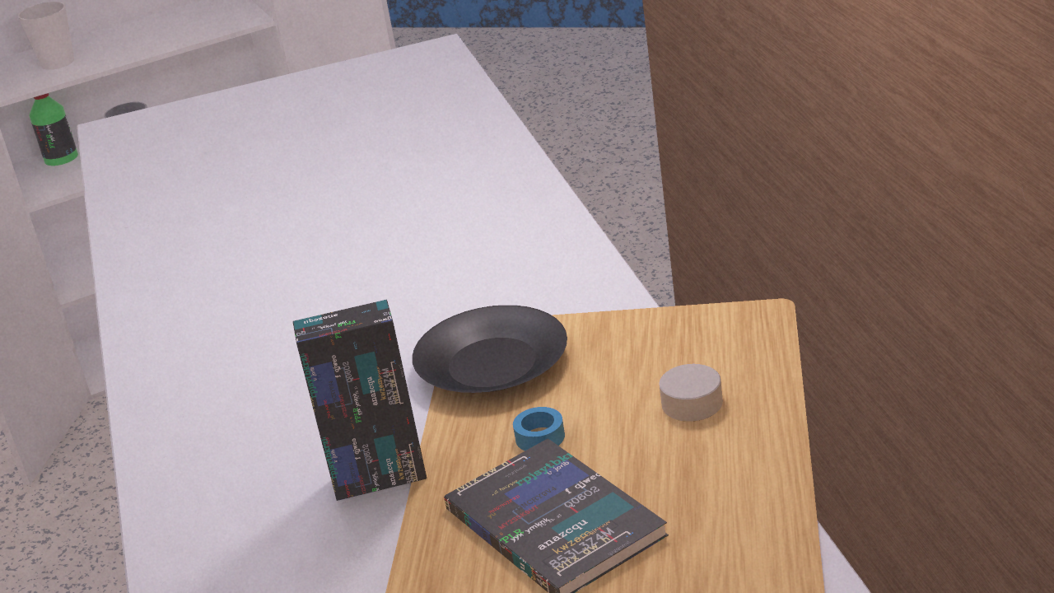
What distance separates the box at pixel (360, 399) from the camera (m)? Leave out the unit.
1.44
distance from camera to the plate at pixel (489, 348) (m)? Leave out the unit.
1.67
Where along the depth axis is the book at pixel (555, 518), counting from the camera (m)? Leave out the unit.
1.40
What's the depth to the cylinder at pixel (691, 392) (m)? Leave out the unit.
1.52
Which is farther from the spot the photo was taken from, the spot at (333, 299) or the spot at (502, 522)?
spot at (333, 299)
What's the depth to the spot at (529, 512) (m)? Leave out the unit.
1.42
